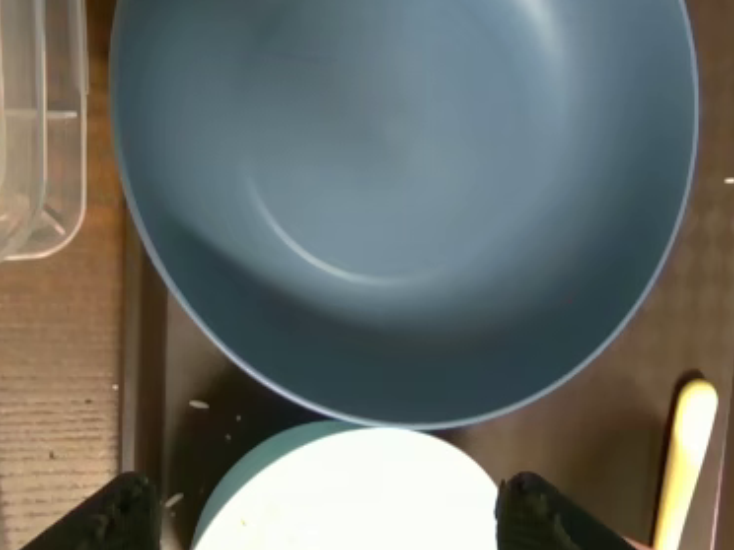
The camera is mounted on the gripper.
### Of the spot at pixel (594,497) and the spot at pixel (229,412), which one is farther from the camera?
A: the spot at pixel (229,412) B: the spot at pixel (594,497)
B

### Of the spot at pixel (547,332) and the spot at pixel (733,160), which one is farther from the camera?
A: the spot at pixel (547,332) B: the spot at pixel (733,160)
B

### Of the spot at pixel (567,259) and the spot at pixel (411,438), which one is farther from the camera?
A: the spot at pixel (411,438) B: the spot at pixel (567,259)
B

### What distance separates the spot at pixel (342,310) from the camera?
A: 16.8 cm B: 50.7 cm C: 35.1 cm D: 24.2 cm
D

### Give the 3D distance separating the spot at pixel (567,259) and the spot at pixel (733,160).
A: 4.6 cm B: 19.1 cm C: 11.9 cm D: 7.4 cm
C

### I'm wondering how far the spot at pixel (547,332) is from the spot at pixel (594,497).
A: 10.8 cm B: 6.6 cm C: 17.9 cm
A

